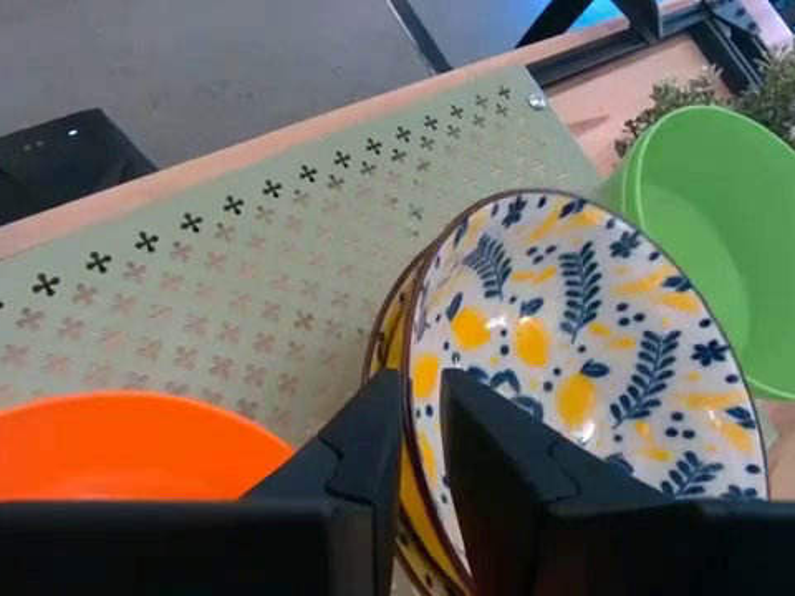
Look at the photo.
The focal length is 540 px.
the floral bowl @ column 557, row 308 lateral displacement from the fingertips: 5.0 centimeters to the right
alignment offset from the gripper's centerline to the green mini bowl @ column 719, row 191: 14.1 centimeters to the right, 2.2 centimeters up
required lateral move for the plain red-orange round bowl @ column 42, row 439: Left
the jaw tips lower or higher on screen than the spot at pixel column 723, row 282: Lower
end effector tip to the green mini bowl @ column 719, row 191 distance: 20.0 centimeters
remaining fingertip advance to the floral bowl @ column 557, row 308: 7.1 centimeters
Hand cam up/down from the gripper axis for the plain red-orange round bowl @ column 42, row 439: Down
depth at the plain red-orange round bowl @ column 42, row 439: 11.7 centimeters
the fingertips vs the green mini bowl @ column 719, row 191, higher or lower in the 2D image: Lower
